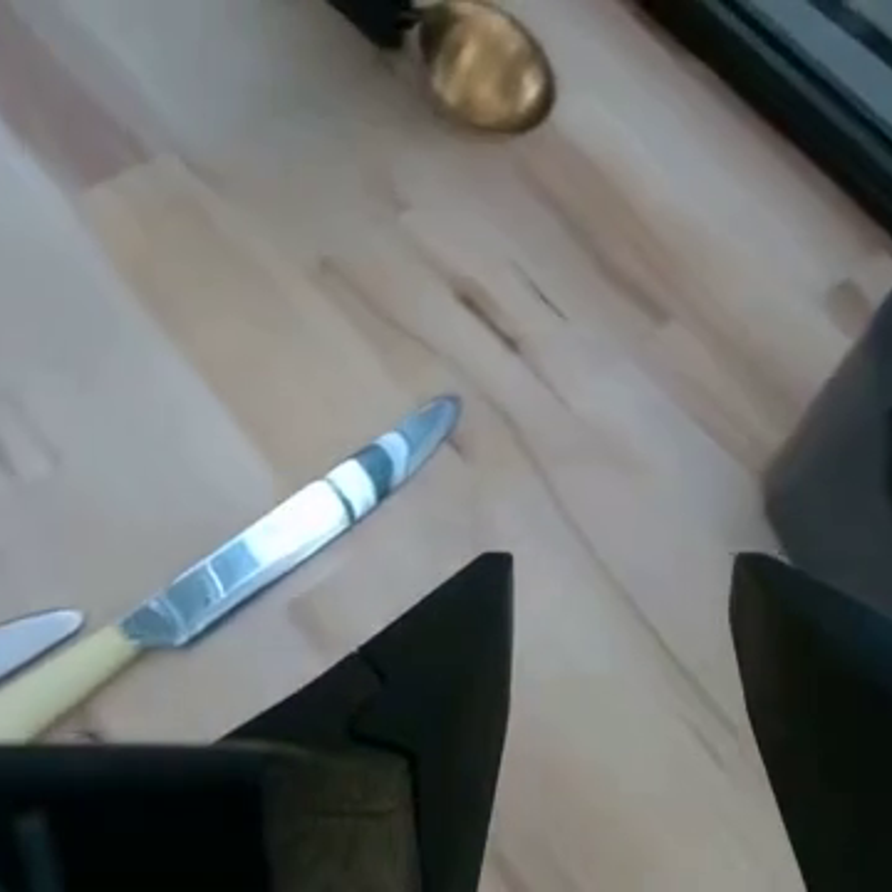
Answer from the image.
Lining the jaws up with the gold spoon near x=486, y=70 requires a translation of one inch left and three inches up.
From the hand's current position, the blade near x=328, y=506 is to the left.
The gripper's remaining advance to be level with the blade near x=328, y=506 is four inches.
